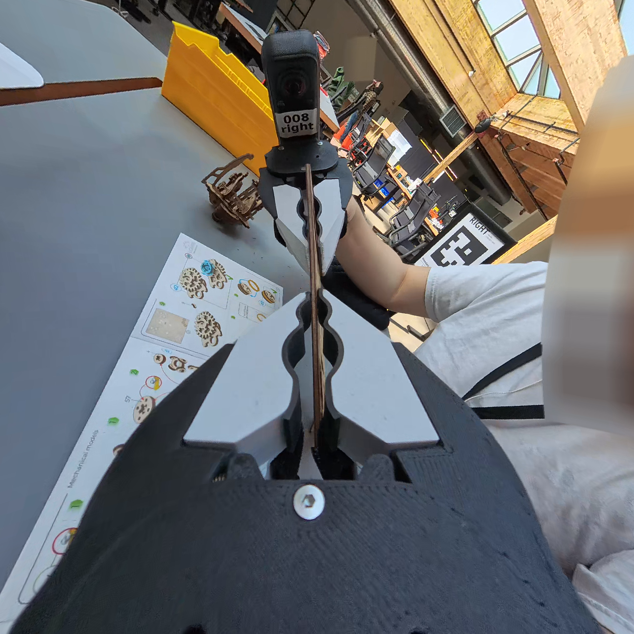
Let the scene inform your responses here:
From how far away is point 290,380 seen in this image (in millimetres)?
81

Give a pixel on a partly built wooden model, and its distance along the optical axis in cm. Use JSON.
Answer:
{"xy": [233, 199], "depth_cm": 34.2}

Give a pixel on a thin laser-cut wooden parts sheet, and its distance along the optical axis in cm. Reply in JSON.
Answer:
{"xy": [315, 343], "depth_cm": 13.5}

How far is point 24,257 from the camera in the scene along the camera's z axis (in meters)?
0.188

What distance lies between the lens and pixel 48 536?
124 millimetres

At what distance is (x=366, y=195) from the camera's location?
3.907m

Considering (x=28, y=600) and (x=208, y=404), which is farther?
(x=28, y=600)

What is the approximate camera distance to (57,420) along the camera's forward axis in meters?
0.152

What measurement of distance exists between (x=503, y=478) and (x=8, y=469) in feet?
0.687

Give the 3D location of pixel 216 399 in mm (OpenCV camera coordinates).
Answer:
(-29, 23, 75)

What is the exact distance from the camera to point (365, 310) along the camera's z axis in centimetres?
48.9

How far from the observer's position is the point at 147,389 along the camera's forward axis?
0.576 feet

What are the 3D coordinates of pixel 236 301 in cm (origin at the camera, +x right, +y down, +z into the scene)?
(-9.2, -1.7, 30.3)

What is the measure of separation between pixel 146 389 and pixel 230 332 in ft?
0.333

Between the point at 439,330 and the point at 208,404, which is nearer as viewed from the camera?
the point at 208,404

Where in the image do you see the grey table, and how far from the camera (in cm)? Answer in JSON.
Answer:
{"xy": [86, 205], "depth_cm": 24.4}

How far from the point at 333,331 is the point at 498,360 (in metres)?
0.404

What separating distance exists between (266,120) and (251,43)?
4.317 feet

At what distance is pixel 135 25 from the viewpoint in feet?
8.612

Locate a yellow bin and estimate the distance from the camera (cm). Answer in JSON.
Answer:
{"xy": [212, 92], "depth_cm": 46.1}
